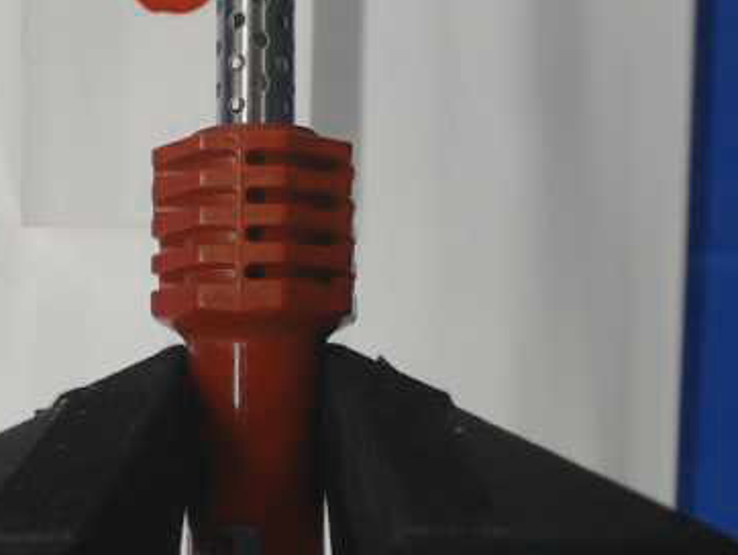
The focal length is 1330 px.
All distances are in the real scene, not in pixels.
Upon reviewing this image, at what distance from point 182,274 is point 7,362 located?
12.8 centimetres

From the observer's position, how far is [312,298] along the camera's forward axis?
0.494 feet

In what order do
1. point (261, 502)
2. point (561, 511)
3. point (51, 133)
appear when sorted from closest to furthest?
point (561, 511) < point (261, 502) < point (51, 133)

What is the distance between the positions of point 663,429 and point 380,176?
0.282ft

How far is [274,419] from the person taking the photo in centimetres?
15.0

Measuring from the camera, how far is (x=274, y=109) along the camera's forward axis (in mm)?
156

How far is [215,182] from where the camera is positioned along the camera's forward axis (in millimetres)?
150

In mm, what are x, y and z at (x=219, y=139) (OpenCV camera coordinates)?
(-17, -16, 152)

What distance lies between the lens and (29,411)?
0.270m

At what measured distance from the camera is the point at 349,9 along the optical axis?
0.280 meters

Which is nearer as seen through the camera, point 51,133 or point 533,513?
point 533,513

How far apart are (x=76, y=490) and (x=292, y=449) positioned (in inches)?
2.31

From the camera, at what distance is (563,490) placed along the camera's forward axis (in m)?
0.097

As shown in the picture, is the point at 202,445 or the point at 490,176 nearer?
the point at 202,445

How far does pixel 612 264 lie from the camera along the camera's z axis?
0.971ft

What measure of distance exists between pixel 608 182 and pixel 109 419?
0.196 m

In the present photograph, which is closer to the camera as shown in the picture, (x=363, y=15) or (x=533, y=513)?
(x=533, y=513)

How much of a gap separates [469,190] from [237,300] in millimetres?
146

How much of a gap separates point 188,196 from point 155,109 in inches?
4.28

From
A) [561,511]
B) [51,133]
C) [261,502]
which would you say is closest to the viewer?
[561,511]

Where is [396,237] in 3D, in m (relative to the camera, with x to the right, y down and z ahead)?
(0.006, -0.008, 0.285)

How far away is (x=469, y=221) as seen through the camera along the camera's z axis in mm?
288

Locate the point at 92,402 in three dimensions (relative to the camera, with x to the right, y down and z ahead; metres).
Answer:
(-0.026, 0.012, 0.123)
